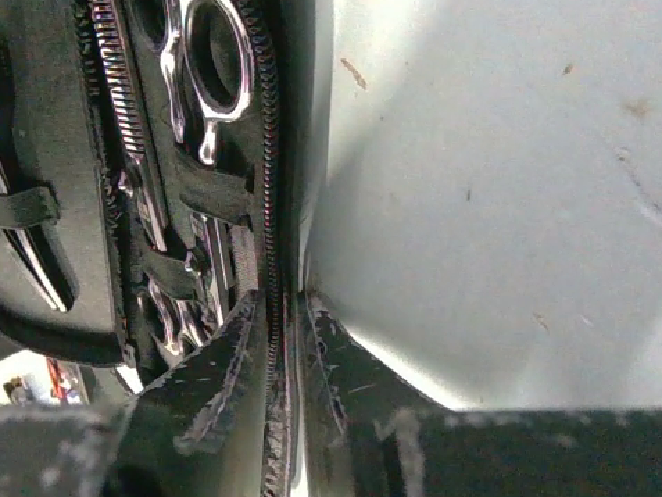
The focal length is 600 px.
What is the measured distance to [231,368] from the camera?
92 millimetres

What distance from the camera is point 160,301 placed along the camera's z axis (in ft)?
0.669

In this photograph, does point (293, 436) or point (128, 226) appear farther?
point (128, 226)

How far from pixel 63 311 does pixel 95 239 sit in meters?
0.064

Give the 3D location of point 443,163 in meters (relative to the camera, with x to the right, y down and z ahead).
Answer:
(0.019, -0.014, 0.101)

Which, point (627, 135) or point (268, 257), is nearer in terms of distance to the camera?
point (627, 135)

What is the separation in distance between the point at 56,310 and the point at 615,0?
250 millimetres

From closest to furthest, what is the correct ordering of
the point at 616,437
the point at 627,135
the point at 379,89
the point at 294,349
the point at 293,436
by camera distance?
the point at 616,437 → the point at 627,135 → the point at 379,89 → the point at 294,349 → the point at 293,436

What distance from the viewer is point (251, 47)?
11.0cm

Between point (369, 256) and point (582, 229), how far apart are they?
4.8cm

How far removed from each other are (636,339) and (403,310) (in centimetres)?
4.6

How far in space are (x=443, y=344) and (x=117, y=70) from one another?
0.364 ft

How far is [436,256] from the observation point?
112 millimetres

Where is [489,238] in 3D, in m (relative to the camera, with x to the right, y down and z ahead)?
(0.026, -0.002, 0.101)

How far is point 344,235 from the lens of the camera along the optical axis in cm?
13.0

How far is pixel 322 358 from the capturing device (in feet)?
0.318

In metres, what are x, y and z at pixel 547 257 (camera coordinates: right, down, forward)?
(0.033, 0.001, 0.094)

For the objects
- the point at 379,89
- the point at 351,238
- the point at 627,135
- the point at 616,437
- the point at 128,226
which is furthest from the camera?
the point at 128,226

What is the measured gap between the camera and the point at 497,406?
0.115 metres

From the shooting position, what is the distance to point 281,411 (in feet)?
0.556

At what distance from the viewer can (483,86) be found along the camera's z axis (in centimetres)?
9.0

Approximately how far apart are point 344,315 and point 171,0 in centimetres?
8.0

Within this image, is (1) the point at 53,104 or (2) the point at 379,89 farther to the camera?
(1) the point at 53,104
